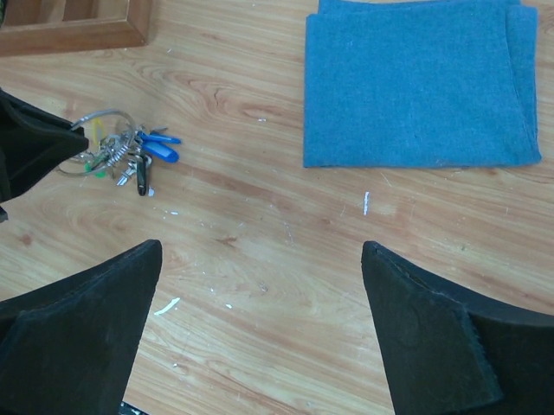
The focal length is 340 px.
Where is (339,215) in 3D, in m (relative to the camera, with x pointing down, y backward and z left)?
(0.011, -0.369, -0.071)

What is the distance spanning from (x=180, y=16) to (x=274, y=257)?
34.6 centimetres

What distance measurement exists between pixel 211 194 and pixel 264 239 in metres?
0.083

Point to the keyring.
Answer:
(105,117)

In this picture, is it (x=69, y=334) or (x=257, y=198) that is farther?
(x=257, y=198)

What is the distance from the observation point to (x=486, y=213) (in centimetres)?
34.7

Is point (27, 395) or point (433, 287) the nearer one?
point (27, 395)

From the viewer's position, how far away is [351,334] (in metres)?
0.344

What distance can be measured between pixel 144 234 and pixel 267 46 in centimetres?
27.7

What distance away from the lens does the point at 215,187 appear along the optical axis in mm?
396

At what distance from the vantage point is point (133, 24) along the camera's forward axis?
41.7cm

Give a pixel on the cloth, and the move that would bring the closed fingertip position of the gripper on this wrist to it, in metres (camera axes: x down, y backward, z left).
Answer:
[415, 82], offset (-0.155, -0.220, -0.162)

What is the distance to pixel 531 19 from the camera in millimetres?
355

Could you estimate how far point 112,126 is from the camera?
433 mm

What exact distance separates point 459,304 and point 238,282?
310 mm

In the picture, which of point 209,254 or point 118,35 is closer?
point 209,254

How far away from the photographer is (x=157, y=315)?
37.7 centimetres

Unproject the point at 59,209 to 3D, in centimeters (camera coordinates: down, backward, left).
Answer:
(0.6, -42.1, 27.1)

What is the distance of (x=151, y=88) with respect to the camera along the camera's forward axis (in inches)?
17.13
